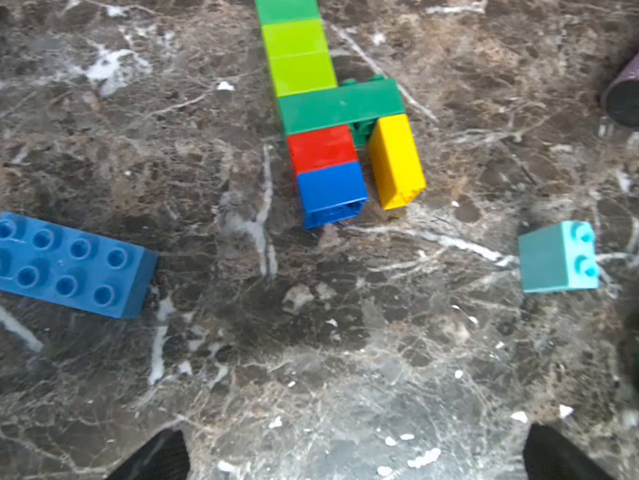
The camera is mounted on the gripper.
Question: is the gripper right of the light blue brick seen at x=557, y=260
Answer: nope

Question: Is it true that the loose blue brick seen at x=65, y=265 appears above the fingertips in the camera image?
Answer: yep

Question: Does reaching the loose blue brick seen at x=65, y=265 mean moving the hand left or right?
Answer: left

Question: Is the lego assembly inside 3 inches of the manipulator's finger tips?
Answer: nope

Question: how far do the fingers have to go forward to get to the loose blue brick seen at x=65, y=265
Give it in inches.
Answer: 3.0 inches

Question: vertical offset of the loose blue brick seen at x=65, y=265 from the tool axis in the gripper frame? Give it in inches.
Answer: up 0.3 inches

